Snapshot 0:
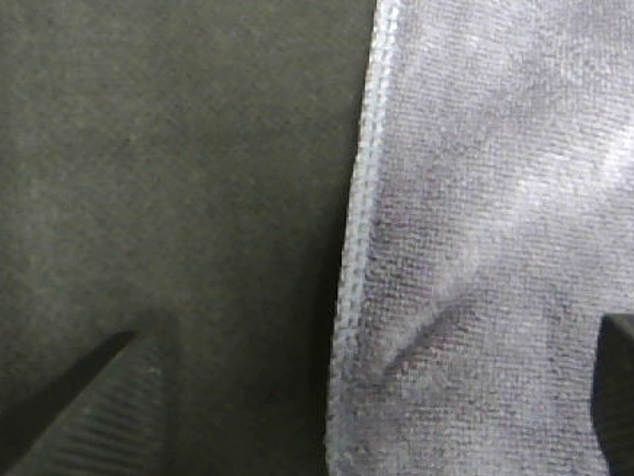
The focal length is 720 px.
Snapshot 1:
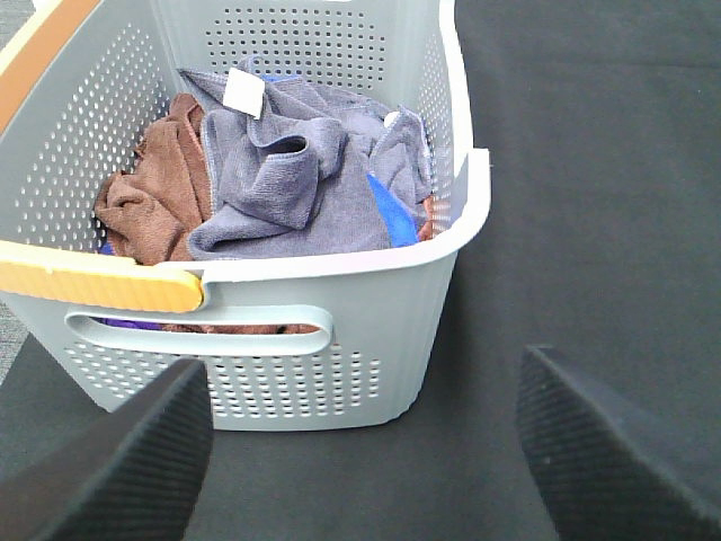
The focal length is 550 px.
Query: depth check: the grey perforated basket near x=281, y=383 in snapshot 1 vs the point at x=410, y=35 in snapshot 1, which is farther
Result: I think the point at x=410, y=35 in snapshot 1.
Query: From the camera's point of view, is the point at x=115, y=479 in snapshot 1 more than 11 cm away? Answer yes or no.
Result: no
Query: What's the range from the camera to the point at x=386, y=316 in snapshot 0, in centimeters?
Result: Approximately 15.4 cm.
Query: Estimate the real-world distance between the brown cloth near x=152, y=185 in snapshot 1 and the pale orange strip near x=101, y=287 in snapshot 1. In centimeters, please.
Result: 22.1 cm or so.
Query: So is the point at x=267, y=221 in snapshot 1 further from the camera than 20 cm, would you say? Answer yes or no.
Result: yes
